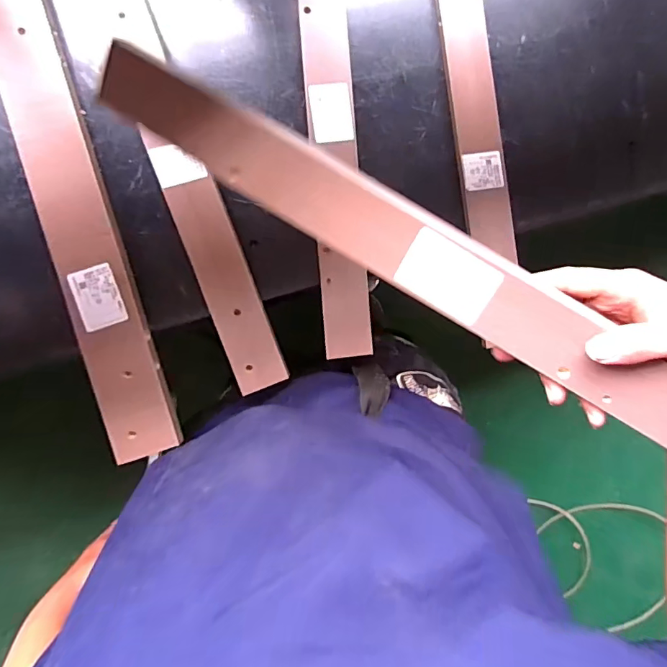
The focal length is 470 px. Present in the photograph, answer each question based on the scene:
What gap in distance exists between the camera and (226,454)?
36.3 cm

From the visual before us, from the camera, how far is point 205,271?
1.656 ft

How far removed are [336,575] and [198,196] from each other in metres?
0.376

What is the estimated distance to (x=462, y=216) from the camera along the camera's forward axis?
19.83 inches

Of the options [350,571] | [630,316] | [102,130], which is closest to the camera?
[350,571]

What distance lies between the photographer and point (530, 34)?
0.483 m

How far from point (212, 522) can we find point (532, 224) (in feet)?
1.403

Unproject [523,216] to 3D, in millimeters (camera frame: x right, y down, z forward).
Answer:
(218, -133, 504)

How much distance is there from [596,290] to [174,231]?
408 millimetres

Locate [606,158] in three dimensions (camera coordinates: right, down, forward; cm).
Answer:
(33.6, -21.3, 51.3)

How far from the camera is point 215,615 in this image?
0.808 feet

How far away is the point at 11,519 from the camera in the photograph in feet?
4.832

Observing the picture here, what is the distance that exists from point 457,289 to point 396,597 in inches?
6.61

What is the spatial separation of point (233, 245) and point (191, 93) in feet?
0.636

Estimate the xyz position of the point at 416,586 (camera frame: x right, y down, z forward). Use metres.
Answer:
(0.043, 0.120, 0.245)

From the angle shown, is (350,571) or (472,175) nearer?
(350,571)

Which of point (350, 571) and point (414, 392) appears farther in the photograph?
point (414, 392)

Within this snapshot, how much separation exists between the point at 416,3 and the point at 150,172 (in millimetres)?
341

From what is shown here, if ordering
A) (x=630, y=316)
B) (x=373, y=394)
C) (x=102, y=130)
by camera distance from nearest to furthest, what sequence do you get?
(x=630, y=316) → (x=373, y=394) → (x=102, y=130)

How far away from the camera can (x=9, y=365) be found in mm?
588

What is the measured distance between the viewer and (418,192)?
1.677 ft

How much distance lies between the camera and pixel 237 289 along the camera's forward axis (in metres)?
0.511
